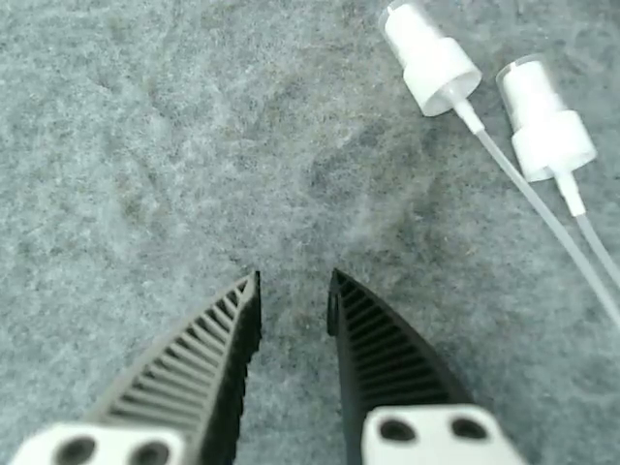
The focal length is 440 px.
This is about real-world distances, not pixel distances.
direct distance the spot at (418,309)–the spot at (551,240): 2.0 inches
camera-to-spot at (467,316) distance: 5.5 inches
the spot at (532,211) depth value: 5.8 inches
